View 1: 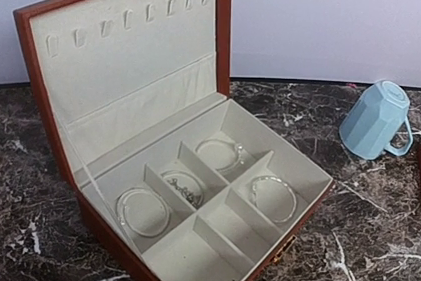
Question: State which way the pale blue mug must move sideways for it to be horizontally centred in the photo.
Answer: Left

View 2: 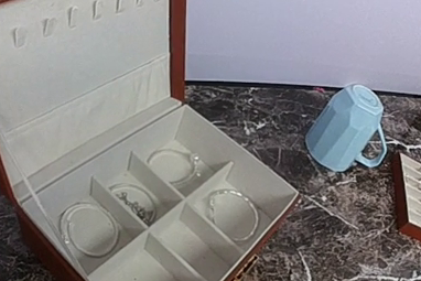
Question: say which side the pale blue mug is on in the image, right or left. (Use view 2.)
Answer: Right

